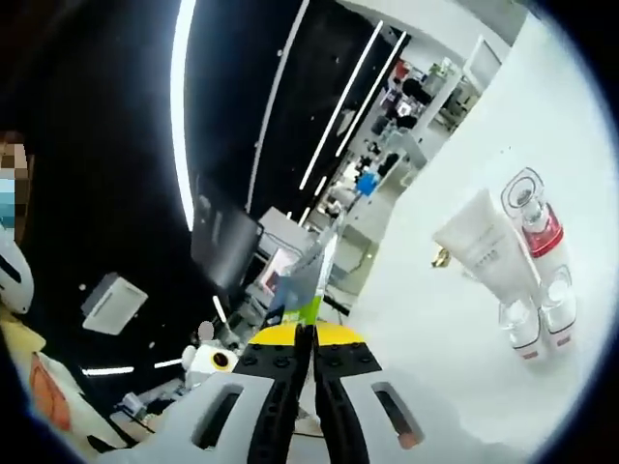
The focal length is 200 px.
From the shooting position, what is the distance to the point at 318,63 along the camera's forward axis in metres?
2.585

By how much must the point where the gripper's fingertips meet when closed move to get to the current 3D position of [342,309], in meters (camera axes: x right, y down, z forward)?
(0.167, 0.314, 0.810)

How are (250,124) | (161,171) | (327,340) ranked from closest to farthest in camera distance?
(327,340), (161,171), (250,124)

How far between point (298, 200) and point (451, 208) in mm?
5225

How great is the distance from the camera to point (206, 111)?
72.70 inches

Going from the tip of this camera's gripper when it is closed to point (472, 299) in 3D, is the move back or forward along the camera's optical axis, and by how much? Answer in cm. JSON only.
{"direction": "forward", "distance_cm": 10.8}

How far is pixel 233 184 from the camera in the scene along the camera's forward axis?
334.2 cm

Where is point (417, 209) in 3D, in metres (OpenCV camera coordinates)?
(0.455, -0.100, 0.749)

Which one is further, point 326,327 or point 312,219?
point 312,219

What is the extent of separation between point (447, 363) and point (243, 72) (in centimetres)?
279.6

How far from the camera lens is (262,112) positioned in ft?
8.580

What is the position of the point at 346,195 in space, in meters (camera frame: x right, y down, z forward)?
(0.938, -0.880, 4.634)

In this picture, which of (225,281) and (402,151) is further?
(402,151)

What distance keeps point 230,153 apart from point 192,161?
0.659m

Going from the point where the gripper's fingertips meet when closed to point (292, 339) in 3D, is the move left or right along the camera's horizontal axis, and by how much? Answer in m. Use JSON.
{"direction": "left", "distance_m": 0.018}

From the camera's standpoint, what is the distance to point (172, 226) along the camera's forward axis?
8.232ft

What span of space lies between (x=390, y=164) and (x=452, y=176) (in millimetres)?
2093

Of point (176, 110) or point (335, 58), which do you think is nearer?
point (176, 110)

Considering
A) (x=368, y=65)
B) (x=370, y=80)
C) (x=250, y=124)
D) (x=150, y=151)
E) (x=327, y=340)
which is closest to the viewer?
(x=327, y=340)

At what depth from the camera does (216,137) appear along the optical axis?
7.480ft

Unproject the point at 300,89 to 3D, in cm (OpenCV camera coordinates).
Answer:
(-9.7, -242.1, 282.4)

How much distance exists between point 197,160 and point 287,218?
9.273 ft

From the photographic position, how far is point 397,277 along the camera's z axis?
56.5 centimetres

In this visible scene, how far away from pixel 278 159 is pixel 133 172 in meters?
2.860

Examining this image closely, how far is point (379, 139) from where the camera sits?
15.468ft

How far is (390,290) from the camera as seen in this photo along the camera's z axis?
55.1 centimetres

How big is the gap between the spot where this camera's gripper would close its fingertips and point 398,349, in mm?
320
